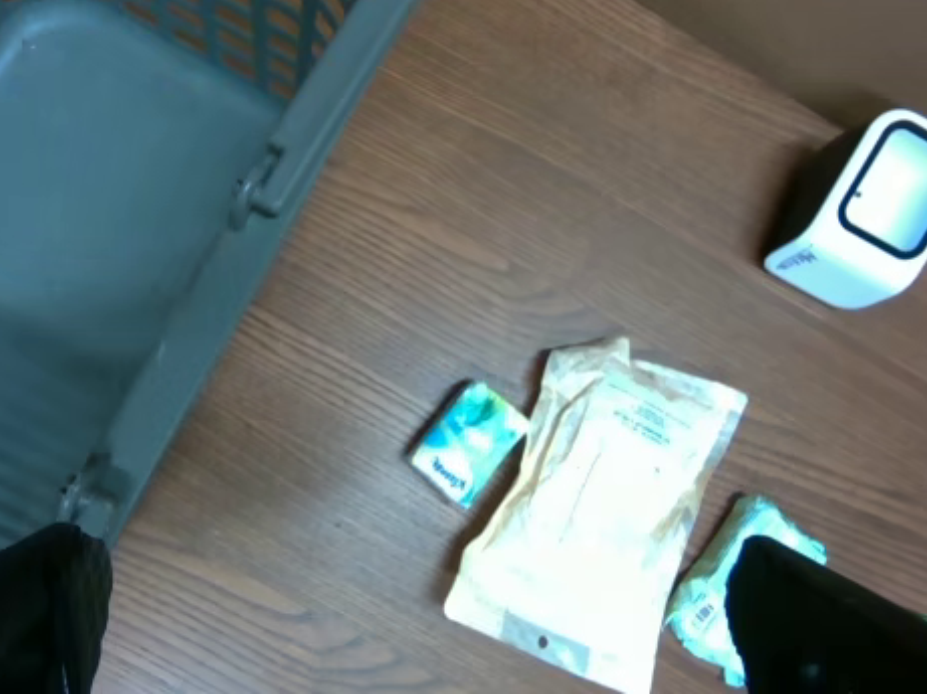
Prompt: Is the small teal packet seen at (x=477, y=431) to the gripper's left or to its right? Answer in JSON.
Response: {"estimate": "right"}

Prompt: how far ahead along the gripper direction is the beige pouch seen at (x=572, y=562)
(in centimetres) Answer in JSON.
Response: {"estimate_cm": 25.4}

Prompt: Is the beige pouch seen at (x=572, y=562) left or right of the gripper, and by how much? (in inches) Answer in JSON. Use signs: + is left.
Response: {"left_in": -4.3}

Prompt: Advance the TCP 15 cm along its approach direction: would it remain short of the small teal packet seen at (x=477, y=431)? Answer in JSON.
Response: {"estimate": true}

